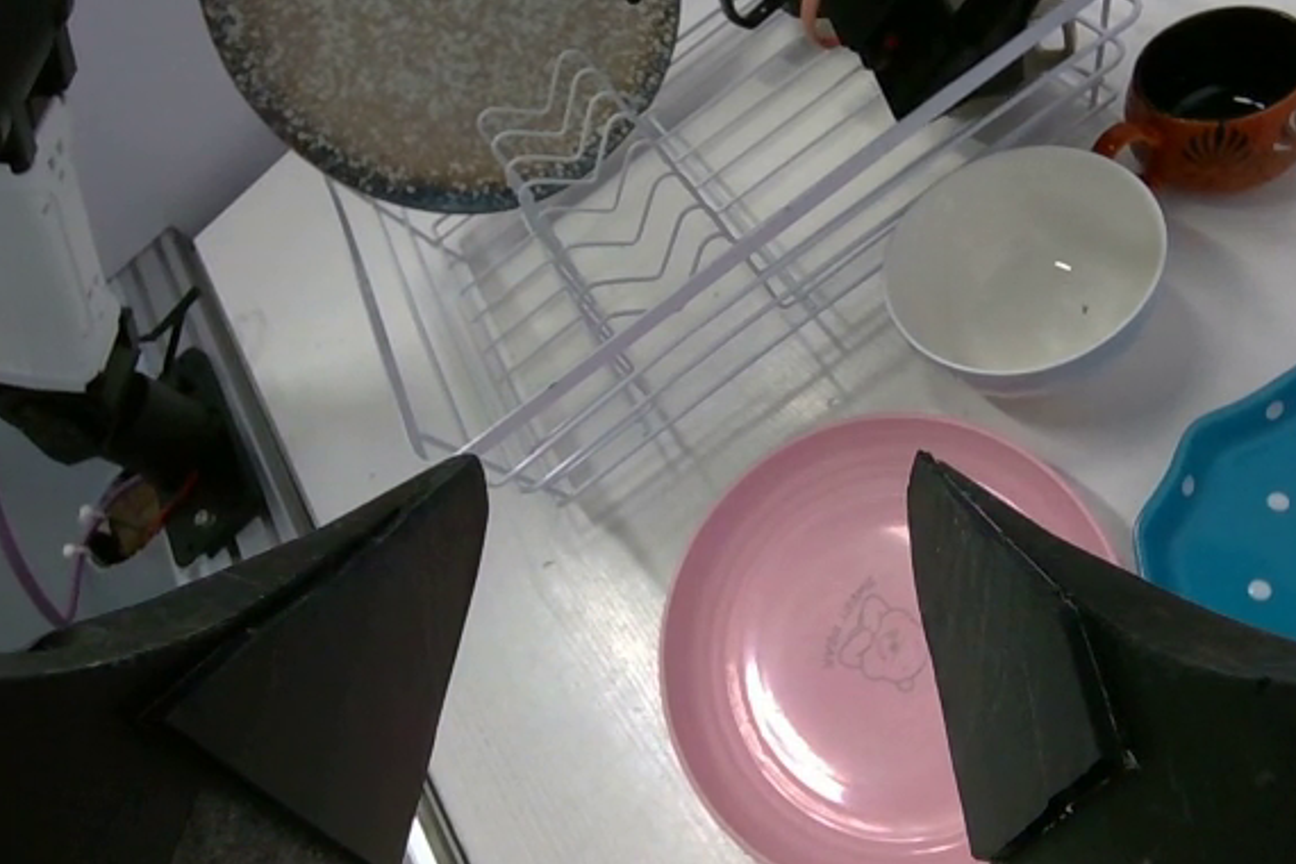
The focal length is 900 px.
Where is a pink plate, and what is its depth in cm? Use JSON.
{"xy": [806, 724], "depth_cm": 38.2}
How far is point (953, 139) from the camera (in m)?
0.51
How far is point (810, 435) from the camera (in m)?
0.42
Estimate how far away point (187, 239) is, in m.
0.83
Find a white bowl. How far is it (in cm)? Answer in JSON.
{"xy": [1028, 260], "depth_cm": 42.6}
